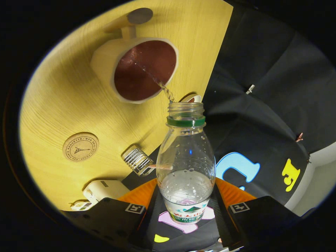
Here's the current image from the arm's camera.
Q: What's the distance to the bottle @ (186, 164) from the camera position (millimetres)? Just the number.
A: 90
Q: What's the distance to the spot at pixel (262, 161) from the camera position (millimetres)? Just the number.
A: 512
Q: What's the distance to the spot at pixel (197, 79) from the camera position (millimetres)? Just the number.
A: 442
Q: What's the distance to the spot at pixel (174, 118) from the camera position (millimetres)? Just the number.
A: 94
